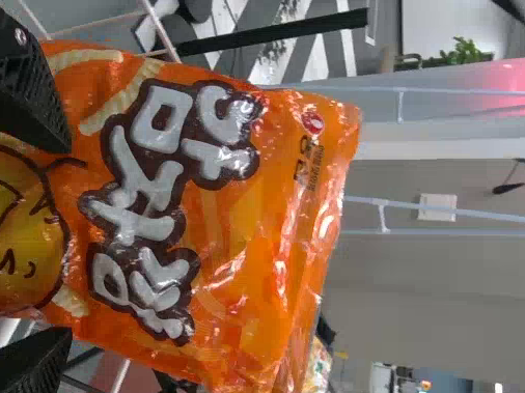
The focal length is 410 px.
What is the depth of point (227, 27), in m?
2.41
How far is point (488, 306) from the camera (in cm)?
129.0
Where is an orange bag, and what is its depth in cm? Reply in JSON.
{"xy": [175, 241], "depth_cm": 17.0}
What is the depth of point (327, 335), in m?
1.39
